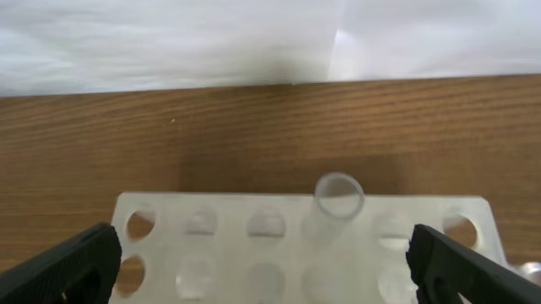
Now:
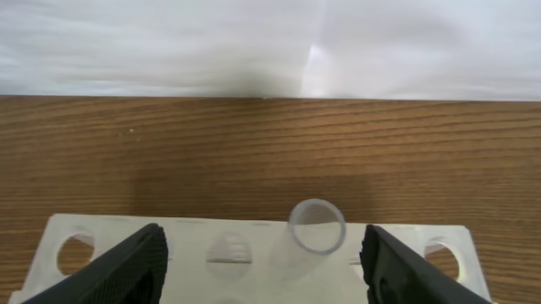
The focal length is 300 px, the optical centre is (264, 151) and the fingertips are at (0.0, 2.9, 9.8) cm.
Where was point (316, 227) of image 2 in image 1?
[341, 199]
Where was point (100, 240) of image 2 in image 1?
[159, 215]
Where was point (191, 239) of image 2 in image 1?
[233, 213]
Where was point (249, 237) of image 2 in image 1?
[282, 210]
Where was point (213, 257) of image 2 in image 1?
[252, 228]
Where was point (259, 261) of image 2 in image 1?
[292, 230]
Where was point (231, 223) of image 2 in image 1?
[267, 198]
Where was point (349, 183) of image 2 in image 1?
[378, 162]
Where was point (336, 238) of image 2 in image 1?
[356, 205]
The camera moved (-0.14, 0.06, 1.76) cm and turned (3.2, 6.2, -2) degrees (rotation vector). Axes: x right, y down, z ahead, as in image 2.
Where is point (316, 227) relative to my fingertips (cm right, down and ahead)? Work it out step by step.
In image 1: (341, 199)
Lens distortion: small
With the camera's turn undone = (341, 199) rotated by (-3.2, -6.2, 2) degrees = (306, 217)
Parallax in x = 306 - 316 = -10 px
Pixels from centre = 306 - 264 = 42 px
Depth = (focal length × move right - pixels from centre × move ahead) / parallax = (300 × (-0.14) - 42 × 1.76) / (-10) = (-42 - 73.92) / (-10) = -115.92 / (-10) = 11.6 cm
Right of the camera = (x - centre x) × depth / focal length = (316 - 264) × 11.6 / 300 = 2.0 cm
Down from the camera = (y - centre y) × depth / focal length = (227 - 151) × 11.6 / 300 = 2.9 cm
Offset = (right, down, depth) - fingertips = (2.0, 2.9, 11.6) - (0.0, 2.9, 9.8) = (2.0, 0.0, 1.8) cm
Would closing now pinch that exact spot? no
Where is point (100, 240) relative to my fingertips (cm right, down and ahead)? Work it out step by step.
In image 1: (159, 215)
Lens distortion: small
With the camera's turn undone = (159, 215) rotated by (-3.2, -6.2, 2) degrees = (117, 232)
Parallax in x = 117 - 100 = 17 px
Pixels from centre = 117 - 264 = -147 px
Depth = (focal length × move right - pixels from centre × move ahead) / parallax = (300 × (-0.14) - (-147) × 1.76) / 17 = (-42 - (-258.72)) / 17 = 216.72 / 17 = 12.7 cm
Right of the camera = (x - centre x) × depth / focal length = (100 - 264) × 12.7 / 300 = -6.9 cm
Down from the camera = (y - centre y) × depth / focal length = (240 - 151) × 12.7 / 300 = 3.8 cm
Offset = (right, down, depth) - fingertips = (-6.9, 3.8, 12.7) - (0.0, 2.9, 9.8) = (-6.9, 0.9, 2.9) cm
Would closing now pinch that exact spot? no
